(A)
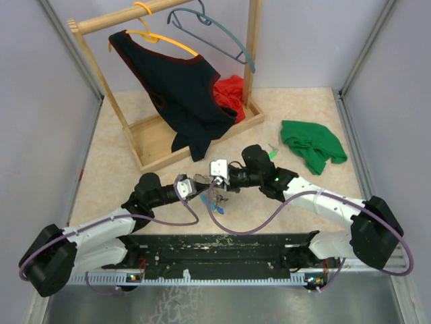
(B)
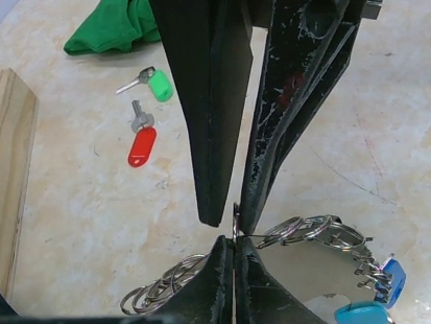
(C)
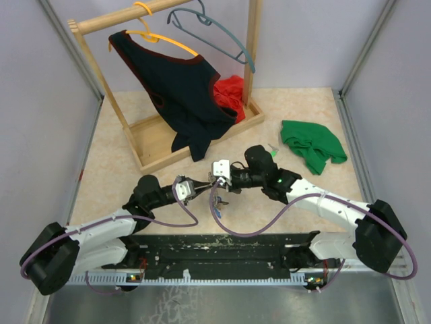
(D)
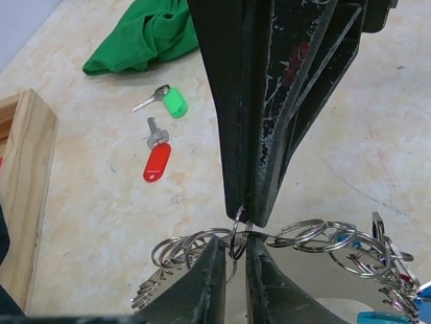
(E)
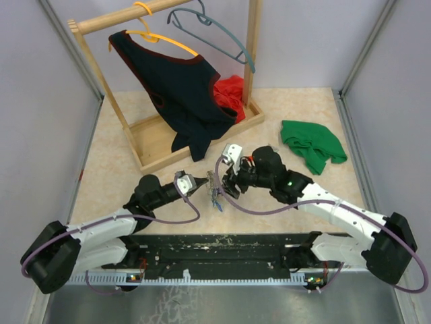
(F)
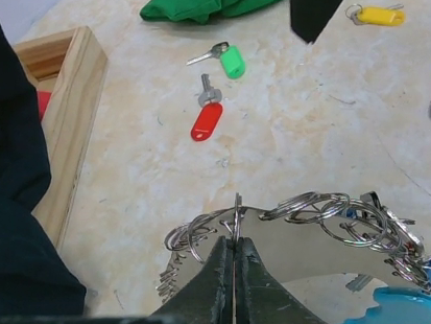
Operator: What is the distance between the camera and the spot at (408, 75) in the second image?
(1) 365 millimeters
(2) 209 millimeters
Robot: (1) 365 millimeters
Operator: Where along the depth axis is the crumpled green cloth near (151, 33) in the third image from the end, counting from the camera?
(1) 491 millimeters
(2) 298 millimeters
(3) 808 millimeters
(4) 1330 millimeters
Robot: (1) 491 millimeters
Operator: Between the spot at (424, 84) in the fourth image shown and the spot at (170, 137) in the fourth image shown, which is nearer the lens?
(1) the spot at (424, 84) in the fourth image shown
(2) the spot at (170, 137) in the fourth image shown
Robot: (1) the spot at (424, 84) in the fourth image shown
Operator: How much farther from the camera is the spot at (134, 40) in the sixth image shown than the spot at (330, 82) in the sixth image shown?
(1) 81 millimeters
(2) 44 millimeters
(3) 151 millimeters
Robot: (3) 151 millimeters
